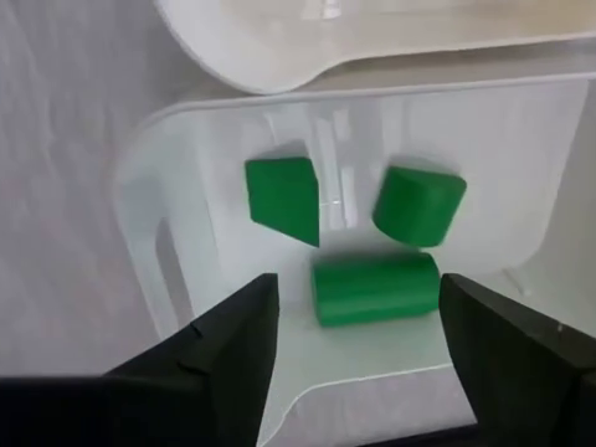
If each object's y is its pixel distance from the top edge of the image, which is farther from zero, the wedge or the cylinder at pixel <375, 288>?

the cylinder

If the wedge were moved slightly leftward in the frame, would it get farther from the cylinder at pixel <375, 288> in the image?

yes

If a cursor moved straight across the picture from right to left, would it pass the cylinder at pixel <375, 288> before the wedge?

yes

Which of the cylinder at pixel <375, 288> or the wedge leaves more empty space between itself and the top of the image?

the cylinder

